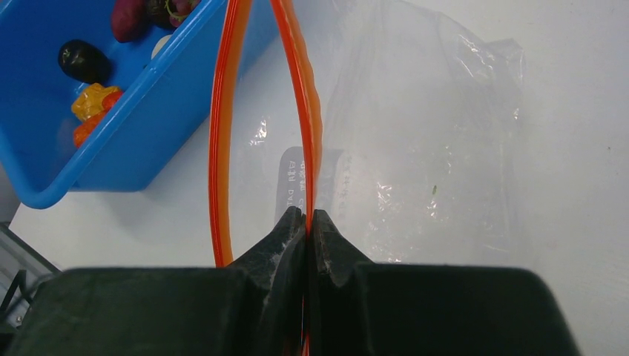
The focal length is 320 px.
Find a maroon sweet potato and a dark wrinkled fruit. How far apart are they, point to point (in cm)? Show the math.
Maroon sweet potato: at (130, 18), depth ≈ 46.3 cm
Dark wrinkled fruit: at (84, 62), depth ≈ 47.3 cm
Gap in the image plane ≈ 9.7 cm
Depth gap = 47.3 - 46.3 = 1.0 cm
Straight-line distance = √(gap in the image plane² + depth gap²) = √(9.7² + 1.0²) = 9.8 cm
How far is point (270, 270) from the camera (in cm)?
7.8
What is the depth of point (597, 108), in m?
0.281
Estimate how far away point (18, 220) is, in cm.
51.3
